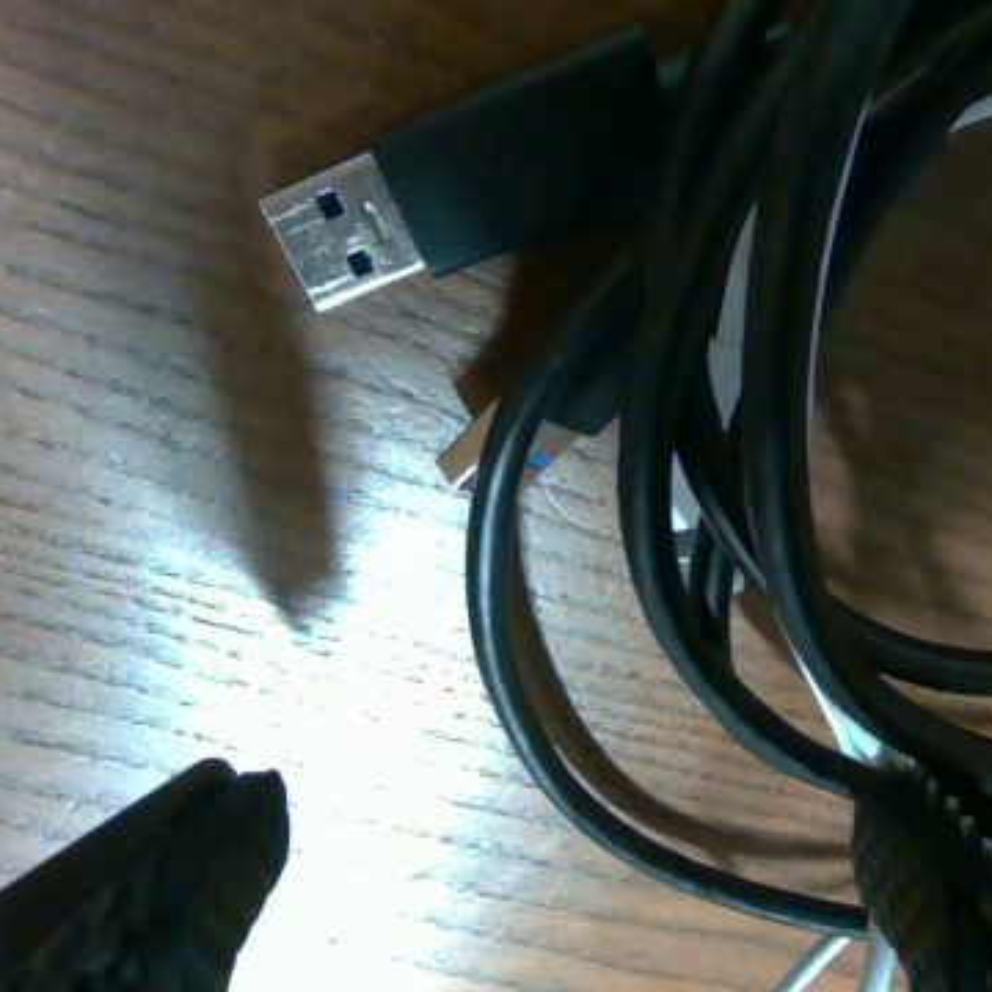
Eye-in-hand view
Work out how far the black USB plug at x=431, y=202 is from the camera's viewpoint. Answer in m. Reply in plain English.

The black USB plug at x=431, y=202 lies at roughly 0.088 meters from the camera.

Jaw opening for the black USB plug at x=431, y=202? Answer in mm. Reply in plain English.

In reality, the black USB plug at x=431, y=202 is 14 millimeters wide.

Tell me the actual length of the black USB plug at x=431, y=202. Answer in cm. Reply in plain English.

In real life, the black USB plug at x=431, y=202 is about 4.0 centimeters long.

